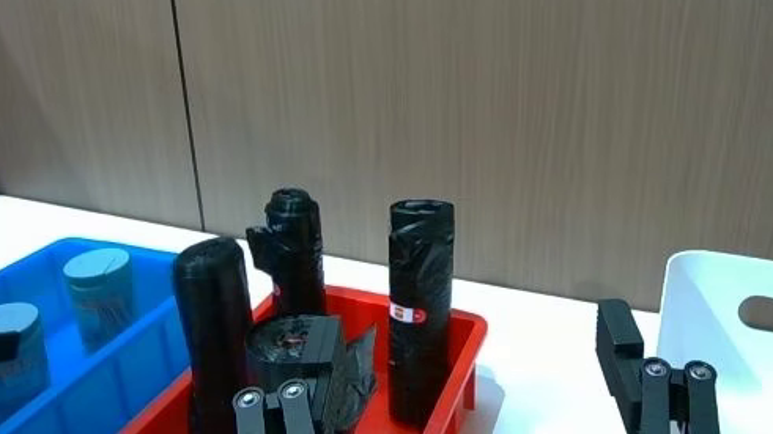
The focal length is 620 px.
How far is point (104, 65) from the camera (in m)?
0.712
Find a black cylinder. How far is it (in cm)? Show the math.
Pixel: (419, 222)
Endpoints: (414, 425), (423, 200)
Size in pixels = sqrt((423 - 414)^2 + (425 - 200)^2) = 225 px
Real size ≈ 16.4 cm
Depth = focal length * real size / size in pixels = 620 * 16.4 / 225 = 45.2 cm
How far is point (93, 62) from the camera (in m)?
0.714
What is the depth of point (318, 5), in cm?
61.0
